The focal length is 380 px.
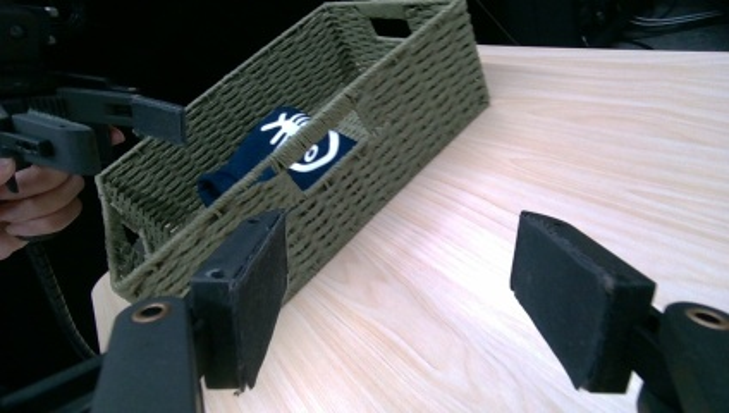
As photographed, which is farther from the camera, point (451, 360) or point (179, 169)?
point (179, 169)

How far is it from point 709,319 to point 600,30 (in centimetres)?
164.7

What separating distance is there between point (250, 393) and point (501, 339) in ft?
0.658

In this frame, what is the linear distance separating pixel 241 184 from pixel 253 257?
0.231 metres

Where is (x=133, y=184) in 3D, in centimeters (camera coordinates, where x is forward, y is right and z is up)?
(46.7, -29.0, 2.7)

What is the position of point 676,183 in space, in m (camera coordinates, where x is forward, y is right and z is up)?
(0.267, 0.225, 0.017)

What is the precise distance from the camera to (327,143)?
0.394 meters

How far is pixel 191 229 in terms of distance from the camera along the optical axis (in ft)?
0.896

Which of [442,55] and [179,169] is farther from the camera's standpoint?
[179,169]

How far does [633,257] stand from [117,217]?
17.70 inches

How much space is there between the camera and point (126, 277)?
0.854ft

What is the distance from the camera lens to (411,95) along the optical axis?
34.9 centimetres

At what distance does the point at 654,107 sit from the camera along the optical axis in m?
0.321

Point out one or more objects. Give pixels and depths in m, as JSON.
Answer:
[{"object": "dark blue cloth", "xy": [250, 152], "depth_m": 0.468}]

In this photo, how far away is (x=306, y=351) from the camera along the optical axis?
303 millimetres

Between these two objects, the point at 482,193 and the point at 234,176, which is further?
the point at 234,176

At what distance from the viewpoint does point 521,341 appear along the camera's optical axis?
24.1cm

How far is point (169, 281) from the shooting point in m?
0.278
